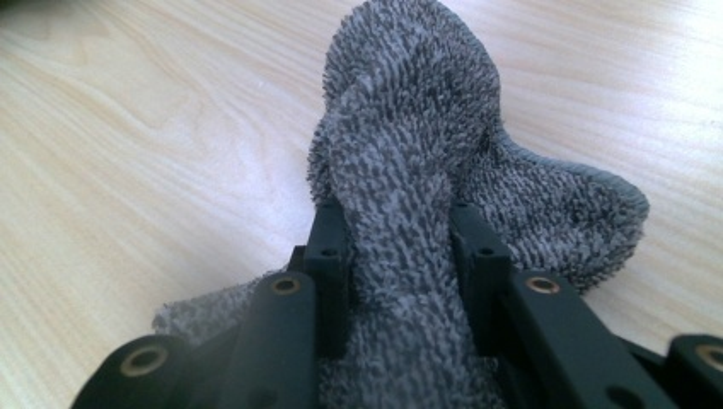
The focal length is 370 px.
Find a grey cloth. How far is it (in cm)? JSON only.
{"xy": [415, 150], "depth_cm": 8.6}
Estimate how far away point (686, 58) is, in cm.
16.6
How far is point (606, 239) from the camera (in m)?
0.09
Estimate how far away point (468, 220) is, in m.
0.09
